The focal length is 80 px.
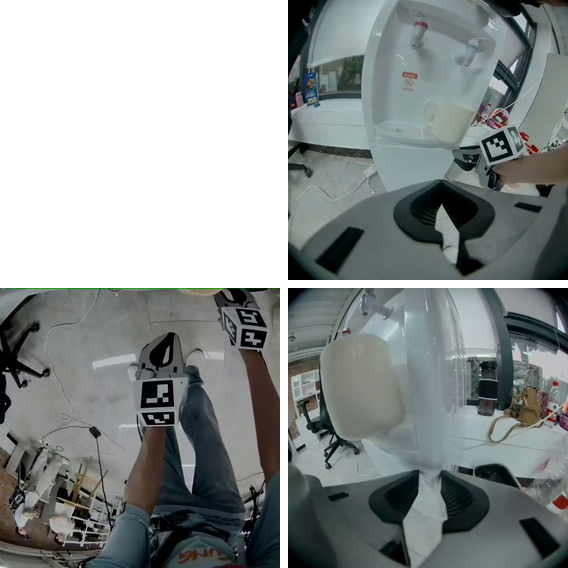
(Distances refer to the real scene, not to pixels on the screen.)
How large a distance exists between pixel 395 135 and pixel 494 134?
20.8cm

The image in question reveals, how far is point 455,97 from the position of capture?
19.8 centimetres

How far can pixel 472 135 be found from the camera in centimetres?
67.7

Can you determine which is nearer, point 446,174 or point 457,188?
point 457,188

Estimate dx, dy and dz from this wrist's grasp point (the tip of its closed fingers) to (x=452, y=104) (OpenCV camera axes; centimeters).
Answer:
(1.8, -11.8, 3.0)

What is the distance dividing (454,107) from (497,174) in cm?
18.1

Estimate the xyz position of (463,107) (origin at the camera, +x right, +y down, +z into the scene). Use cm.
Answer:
(6.3, -6.0, 13.5)

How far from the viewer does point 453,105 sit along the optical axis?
13.8cm

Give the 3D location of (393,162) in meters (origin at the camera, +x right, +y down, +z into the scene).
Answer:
(-0.114, 0.073, 0.267)

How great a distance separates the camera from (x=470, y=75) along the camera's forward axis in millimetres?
167

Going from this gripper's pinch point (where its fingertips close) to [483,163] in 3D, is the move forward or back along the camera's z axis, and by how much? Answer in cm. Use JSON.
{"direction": "forward", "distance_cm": 5.5}

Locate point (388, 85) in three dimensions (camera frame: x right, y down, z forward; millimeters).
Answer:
(-93, -125, 165)

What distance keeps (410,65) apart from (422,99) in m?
0.085

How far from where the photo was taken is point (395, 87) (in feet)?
0.567

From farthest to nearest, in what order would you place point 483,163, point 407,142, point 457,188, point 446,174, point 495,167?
point 446,174, point 407,142, point 483,163, point 495,167, point 457,188

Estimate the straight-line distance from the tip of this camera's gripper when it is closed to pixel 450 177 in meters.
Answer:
0.549

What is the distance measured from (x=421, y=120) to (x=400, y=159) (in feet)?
0.459

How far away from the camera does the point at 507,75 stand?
22.01 inches

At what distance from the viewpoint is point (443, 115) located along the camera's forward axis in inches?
6.28

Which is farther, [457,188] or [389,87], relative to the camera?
[389,87]

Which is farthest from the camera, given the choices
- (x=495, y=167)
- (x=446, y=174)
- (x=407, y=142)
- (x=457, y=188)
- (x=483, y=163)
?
(x=446, y=174)

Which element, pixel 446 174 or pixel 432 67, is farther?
pixel 446 174

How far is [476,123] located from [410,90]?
66.2 centimetres

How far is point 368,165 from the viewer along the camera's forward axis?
1.845 feet

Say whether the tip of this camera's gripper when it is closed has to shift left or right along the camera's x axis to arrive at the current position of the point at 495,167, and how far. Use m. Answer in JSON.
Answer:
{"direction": "right", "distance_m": 0.121}

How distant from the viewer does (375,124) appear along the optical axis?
0.195 metres

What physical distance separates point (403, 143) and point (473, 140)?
27.19 inches
